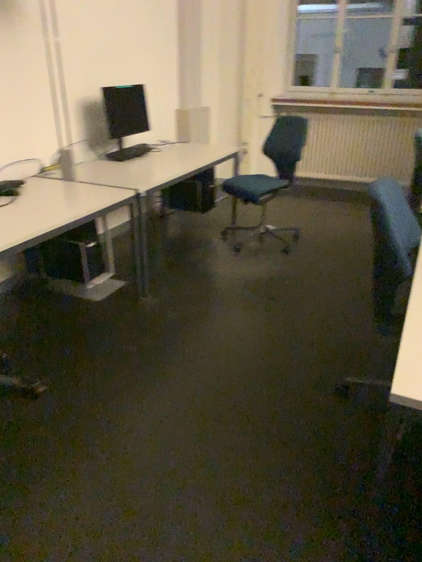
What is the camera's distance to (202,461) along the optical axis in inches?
71.8

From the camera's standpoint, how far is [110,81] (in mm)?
3764

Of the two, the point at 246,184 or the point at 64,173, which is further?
the point at 246,184

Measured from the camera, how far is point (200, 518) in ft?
5.23

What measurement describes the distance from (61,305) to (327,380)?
1702mm

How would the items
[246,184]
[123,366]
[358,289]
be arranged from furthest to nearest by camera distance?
[246,184] → [358,289] → [123,366]

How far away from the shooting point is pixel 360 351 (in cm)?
250

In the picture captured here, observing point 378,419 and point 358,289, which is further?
point 358,289

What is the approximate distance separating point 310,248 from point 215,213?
1265 millimetres

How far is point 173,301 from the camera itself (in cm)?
303

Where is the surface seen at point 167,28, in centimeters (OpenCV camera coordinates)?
(-41, -235, 445)

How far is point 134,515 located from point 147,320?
1.33 meters

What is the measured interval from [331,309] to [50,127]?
7.36 feet

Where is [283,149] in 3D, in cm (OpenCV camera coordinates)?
(60, -103, 382)

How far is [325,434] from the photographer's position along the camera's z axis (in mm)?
1945

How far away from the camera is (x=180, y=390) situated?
2213 millimetres

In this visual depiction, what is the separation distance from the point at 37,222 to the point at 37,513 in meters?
1.26

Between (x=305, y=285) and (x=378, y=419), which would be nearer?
(x=378, y=419)

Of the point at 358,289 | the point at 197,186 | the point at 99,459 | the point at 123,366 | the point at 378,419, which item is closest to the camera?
the point at 99,459

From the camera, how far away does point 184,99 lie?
4801 millimetres

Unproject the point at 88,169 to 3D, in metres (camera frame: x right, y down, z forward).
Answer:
(-0.83, -0.72, 3.17)

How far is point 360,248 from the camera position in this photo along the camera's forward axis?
3.87 m

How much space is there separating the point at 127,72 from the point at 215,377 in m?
2.85
